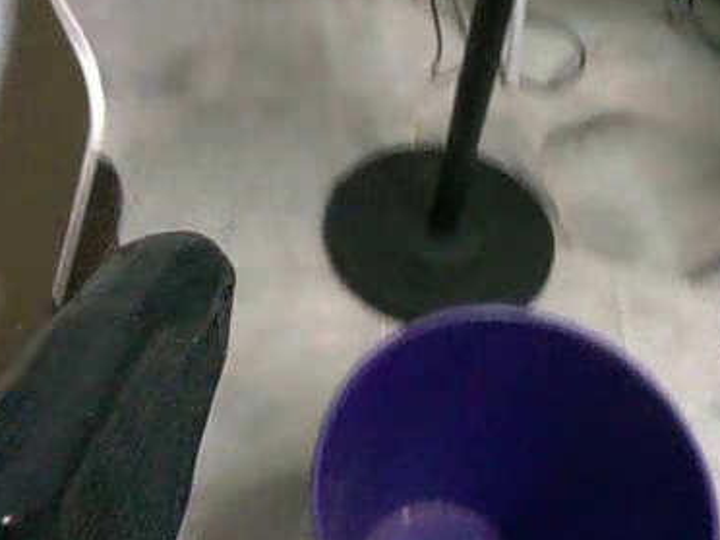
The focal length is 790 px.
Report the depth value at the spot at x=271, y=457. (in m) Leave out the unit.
0.83
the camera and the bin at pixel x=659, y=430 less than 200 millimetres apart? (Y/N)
N.
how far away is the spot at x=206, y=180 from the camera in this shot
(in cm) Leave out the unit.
100
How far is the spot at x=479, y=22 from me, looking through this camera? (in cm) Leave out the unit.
74
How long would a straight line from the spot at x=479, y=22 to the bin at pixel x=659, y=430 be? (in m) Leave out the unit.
0.41
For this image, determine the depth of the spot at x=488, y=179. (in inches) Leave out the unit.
40
